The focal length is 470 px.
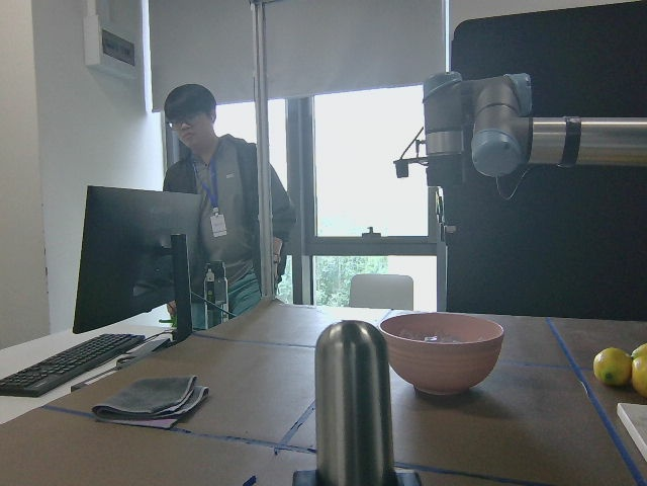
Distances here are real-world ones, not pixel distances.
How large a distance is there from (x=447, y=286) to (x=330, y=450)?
2095 mm

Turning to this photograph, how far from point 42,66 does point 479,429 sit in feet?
7.452

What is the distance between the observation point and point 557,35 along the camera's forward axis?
6.708ft

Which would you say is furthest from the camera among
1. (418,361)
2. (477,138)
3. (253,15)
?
(253,15)

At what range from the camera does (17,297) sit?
2.098 m

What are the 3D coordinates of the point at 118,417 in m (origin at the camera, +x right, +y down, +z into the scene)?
(-0.287, 0.240, 0.657)

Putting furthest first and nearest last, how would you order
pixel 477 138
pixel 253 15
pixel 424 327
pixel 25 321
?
1. pixel 25 321
2. pixel 253 15
3. pixel 424 327
4. pixel 477 138

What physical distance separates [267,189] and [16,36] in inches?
58.53

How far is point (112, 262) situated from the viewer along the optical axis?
1040 millimetres

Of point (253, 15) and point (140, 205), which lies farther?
point (253, 15)

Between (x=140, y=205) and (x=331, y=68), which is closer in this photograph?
(x=140, y=205)

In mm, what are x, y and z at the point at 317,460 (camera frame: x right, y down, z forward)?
(-2, 66, 145)

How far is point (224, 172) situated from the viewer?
175.5 centimetres

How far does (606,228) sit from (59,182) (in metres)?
2.396

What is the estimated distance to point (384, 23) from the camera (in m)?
2.354

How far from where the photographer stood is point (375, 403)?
0.145 metres

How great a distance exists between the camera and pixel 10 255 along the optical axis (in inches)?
82.35

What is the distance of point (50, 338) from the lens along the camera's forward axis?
56.03 inches

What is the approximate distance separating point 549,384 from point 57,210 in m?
2.106

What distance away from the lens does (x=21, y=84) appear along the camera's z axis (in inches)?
79.42

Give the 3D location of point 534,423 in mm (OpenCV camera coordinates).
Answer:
(278, 235, 621)

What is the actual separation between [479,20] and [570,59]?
43.2cm

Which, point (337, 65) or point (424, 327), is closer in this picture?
point (424, 327)
